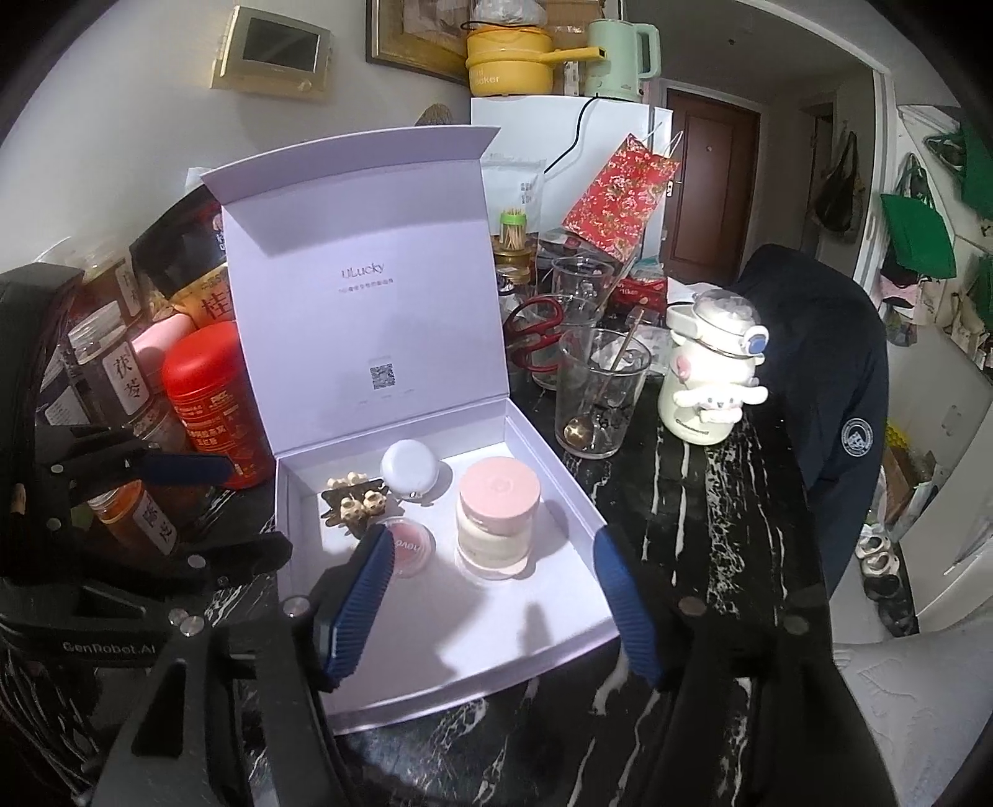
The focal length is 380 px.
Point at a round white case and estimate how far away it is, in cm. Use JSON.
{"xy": [409, 467], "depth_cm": 31.2}
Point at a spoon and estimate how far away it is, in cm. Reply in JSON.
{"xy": [578, 432], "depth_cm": 36.2}
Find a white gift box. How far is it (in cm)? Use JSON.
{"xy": [496, 621], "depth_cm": 25.0}
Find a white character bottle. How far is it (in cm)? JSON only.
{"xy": [708, 378], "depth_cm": 32.8}
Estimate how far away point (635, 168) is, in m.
0.581
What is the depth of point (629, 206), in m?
0.618
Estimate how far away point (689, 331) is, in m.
0.331
